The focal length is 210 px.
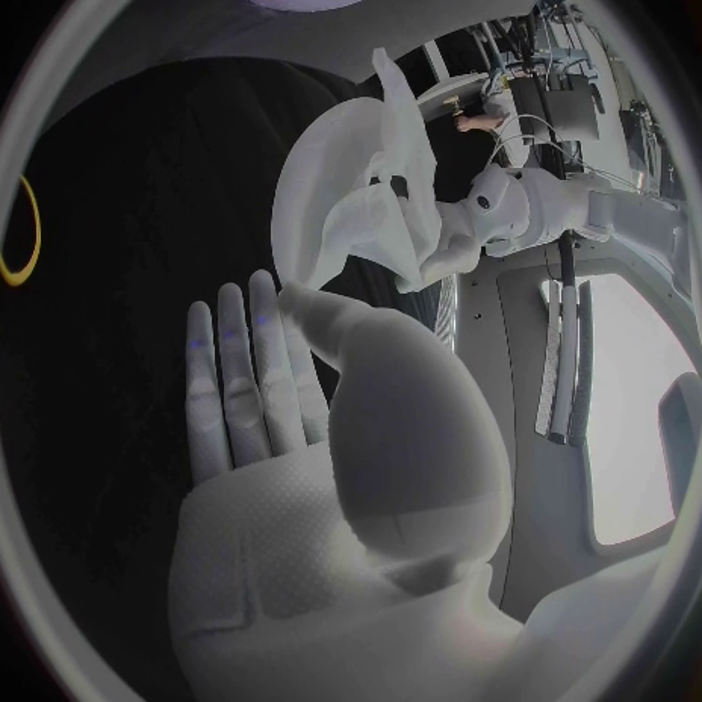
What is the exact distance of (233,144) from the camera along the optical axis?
1.418 ft

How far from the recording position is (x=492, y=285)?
6.671 feet

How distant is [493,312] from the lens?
5.893 ft

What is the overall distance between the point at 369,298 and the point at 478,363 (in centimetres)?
117.6

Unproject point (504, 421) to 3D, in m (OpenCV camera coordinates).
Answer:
(1.076, 0.397, 1.166)

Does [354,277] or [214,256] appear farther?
[354,277]

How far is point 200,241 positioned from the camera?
393 mm

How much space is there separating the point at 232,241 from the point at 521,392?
5.969 ft

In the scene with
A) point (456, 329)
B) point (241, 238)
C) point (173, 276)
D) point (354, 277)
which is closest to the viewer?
point (173, 276)

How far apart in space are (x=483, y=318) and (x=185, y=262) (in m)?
2.267

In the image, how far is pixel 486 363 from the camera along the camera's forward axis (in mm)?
1516

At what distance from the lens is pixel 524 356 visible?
53.10 inches

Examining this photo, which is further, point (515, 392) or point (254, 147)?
point (515, 392)

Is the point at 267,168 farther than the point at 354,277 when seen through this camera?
No

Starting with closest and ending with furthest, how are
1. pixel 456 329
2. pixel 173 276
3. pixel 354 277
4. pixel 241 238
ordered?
pixel 173 276
pixel 241 238
pixel 354 277
pixel 456 329

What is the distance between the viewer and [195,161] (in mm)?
349

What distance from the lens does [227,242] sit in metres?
0.455

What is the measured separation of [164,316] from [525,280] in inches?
113.63

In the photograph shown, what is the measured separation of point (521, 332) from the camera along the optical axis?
148.5 centimetres

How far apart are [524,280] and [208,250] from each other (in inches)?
109.11

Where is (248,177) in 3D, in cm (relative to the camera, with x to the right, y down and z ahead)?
(-31.2, -42.6, 49.1)

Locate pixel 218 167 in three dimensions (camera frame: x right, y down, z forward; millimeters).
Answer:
(-368, -412, 407)

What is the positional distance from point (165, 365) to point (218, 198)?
1.212 ft
